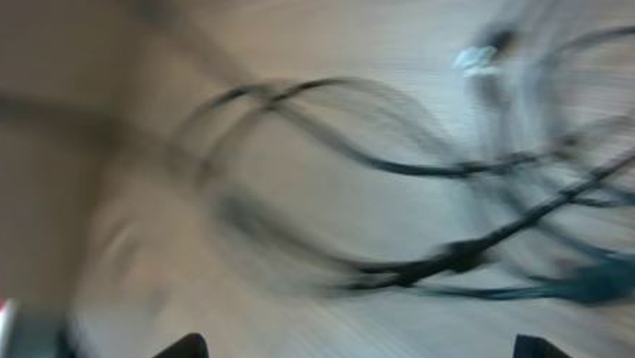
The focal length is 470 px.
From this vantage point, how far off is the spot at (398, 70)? 33.5 cm
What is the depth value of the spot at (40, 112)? 72.5 cm
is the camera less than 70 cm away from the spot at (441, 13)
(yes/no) yes
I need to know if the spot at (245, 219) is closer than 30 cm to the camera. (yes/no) no
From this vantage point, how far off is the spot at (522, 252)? 24.0 cm
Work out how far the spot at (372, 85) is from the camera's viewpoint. 35.2 cm
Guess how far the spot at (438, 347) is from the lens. 27.0 cm
